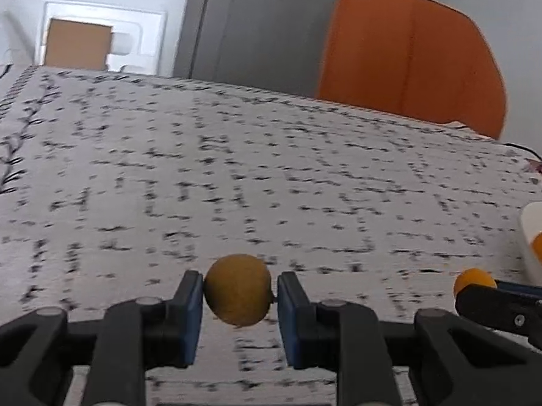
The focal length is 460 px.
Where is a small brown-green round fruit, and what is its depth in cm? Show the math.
Location: (238, 280)
Edges: (234, 254), (241, 327)
Size in the image = sqrt((241 - 234)^2 + (327 - 254)^2) = 73 px
True size: about 2.5 cm
Distance = focal length * true size / size in the image = 460 * 2.5 / 73 = 15.8 cm
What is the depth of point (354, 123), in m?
0.532
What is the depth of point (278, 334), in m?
0.239
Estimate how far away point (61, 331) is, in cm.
8.6
